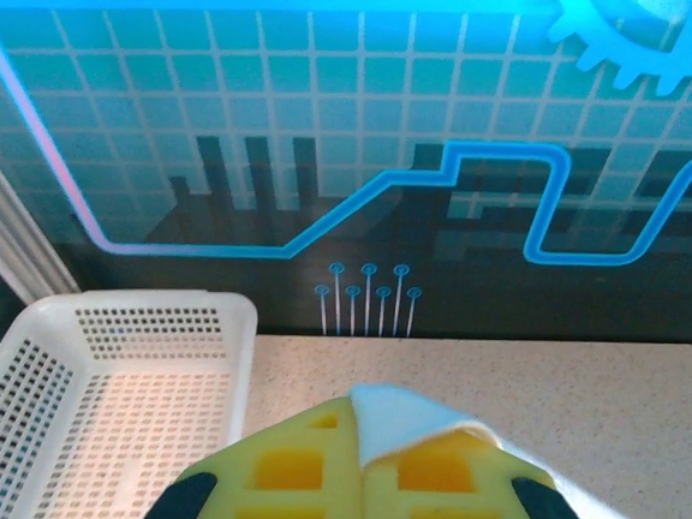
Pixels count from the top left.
Measured from the camera, pixel (449,84) is 0.367 metres away.
In camera coordinates, the white perforated basket @ (93,410) has a depth of 0.549 metres.
Relative to the camera, pixel (379,243) sits at a depth of 0.500 metres.
Seen from the camera, pixel (560,449) lies at a depth of 0.512 metres.
